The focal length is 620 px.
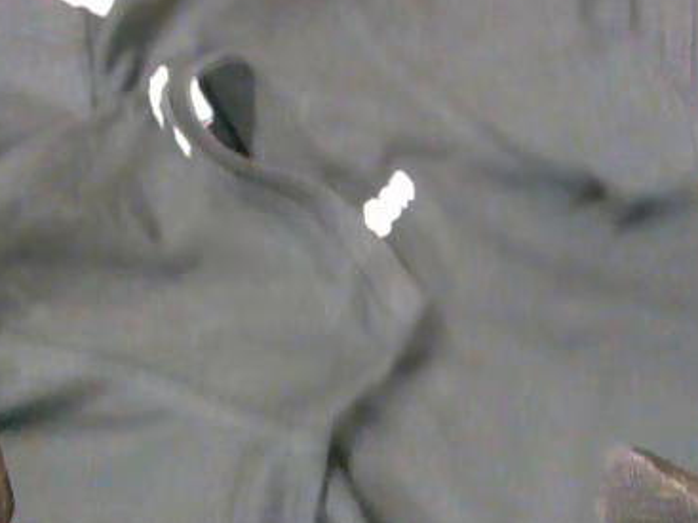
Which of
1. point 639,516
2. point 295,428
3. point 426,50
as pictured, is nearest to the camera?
point 639,516

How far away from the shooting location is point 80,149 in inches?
10.17

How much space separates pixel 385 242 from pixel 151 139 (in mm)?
109

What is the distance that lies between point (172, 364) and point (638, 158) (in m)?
0.21

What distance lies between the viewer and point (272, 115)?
10.33 inches

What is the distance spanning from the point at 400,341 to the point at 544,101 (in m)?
0.12

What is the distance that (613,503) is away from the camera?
0.10 m

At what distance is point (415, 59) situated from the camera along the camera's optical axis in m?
0.27

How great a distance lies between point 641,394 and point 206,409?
0.17 meters

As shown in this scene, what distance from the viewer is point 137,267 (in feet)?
0.83

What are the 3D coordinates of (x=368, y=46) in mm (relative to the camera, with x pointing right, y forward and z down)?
(8, 267, -94)

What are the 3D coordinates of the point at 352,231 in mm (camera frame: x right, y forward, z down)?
(1, 256, -13)

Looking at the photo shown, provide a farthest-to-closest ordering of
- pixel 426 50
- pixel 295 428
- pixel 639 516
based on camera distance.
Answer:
pixel 426 50
pixel 295 428
pixel 639 516

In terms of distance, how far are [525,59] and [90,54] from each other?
0.625 feet

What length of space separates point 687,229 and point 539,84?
0.280 feet

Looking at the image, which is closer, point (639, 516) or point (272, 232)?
point (639, 516)

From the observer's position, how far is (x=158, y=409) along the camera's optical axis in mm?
244

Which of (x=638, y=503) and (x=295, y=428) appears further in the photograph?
(x=295, y=428)

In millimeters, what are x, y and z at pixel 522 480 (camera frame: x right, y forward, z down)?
(67, 245, 85)

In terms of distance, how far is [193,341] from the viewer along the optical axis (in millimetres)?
248

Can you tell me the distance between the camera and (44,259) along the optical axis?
0.824 feet

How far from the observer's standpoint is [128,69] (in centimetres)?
26.4

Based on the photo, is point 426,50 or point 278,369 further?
point 426,50
